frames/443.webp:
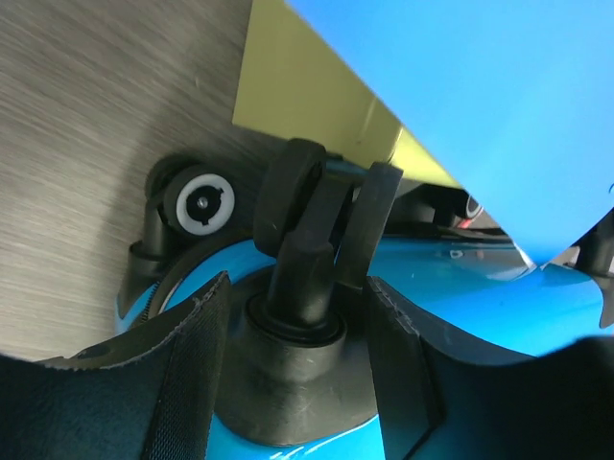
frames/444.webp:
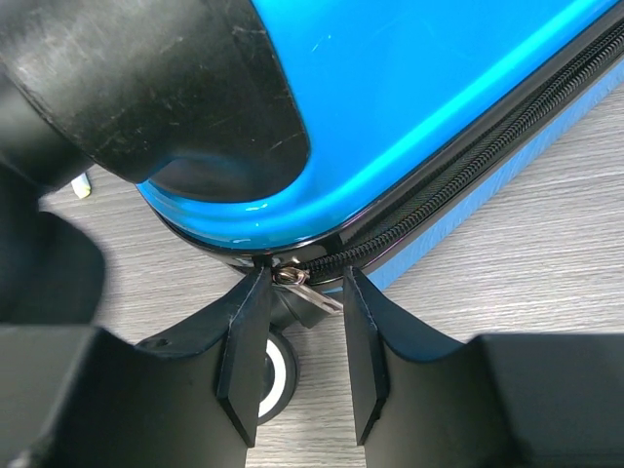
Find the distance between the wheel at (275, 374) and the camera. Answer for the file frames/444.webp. 202 millimeters
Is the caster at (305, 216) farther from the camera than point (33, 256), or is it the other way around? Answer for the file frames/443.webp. Point (33, 256)
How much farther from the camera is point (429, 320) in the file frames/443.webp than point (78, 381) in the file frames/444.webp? 58 millimeters
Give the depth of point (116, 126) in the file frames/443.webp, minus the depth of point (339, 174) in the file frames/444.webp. 144 millimeters
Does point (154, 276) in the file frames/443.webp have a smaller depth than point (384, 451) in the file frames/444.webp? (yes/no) No
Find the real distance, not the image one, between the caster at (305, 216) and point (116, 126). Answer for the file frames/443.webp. 195 millimeters
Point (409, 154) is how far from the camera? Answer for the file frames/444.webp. 134 millimeters
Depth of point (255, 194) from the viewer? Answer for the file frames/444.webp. 117 millimeters
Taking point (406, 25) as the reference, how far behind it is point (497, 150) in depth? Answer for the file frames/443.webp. 60 millimeters
